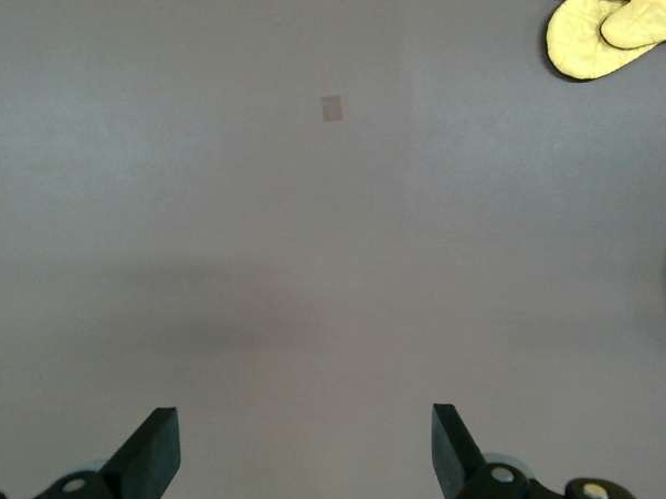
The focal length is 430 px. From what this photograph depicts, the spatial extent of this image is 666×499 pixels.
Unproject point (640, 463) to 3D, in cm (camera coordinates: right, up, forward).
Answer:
(42.6, -29.6, 58.5)

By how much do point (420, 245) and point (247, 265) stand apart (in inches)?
8.92

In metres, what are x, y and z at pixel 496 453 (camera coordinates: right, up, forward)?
(0.228, -0.285, 0.591)

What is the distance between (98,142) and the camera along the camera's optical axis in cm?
55.1

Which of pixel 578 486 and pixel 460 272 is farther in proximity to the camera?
pixel 460 272

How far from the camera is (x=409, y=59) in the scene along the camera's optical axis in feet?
1.715

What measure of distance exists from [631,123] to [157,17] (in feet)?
1.968

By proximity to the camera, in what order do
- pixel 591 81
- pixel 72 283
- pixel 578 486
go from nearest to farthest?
pixel 578 486 < pixel 591 81 < pixel 72 283

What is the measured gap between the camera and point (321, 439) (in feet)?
1.961

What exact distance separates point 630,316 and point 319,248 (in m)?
0.418

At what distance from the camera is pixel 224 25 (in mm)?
525

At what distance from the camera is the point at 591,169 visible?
533mm

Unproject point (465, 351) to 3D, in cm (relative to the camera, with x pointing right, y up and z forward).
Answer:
(17.8, -13.7, 57.2)

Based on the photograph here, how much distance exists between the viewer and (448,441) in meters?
0.123

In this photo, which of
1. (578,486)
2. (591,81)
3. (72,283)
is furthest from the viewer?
(72,283)

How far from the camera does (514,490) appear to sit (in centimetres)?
9.7

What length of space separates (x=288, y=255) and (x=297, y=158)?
12.5 centimetres

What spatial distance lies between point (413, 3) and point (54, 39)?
448 millimetres

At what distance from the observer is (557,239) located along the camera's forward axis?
0.546m

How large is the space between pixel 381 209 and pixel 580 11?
323mm

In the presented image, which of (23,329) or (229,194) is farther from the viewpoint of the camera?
(23,329)

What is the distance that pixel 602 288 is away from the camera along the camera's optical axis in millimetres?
553
